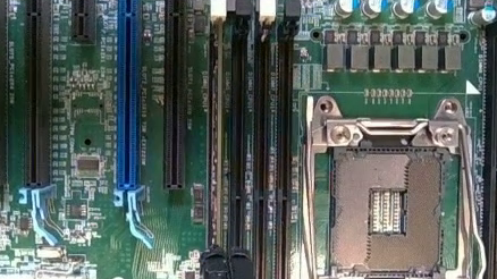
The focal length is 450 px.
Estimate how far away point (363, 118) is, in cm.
19.6
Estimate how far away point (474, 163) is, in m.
0.199
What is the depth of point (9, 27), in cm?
20.1
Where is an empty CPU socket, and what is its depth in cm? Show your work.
Location: (386, 204)
Edges: (385, 273), (387, 149)
Apparent span = sqrt((387 - 385)^2 + (273 - 149)^2) = 124 px
True span: about 5.5 cm
Depth = focal length * true span / apparent span = 450 * 5.5 / 124 = 20.0 cm
